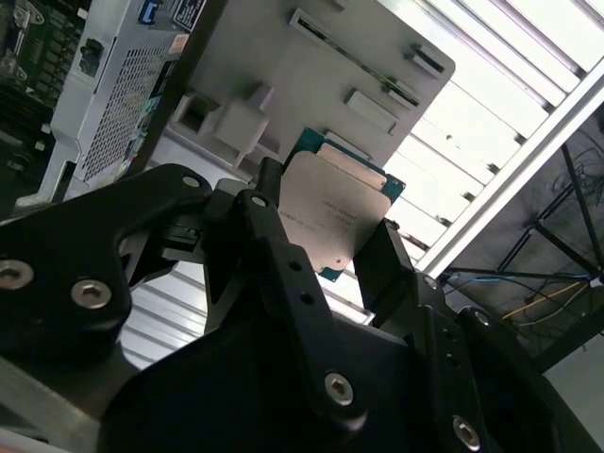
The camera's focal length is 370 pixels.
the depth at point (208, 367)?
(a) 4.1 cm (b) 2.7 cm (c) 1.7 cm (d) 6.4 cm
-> d
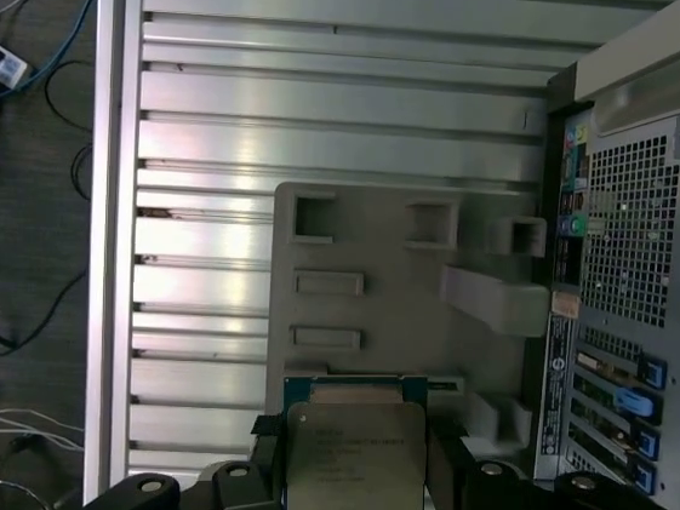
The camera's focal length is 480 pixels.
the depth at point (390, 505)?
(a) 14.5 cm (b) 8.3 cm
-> a
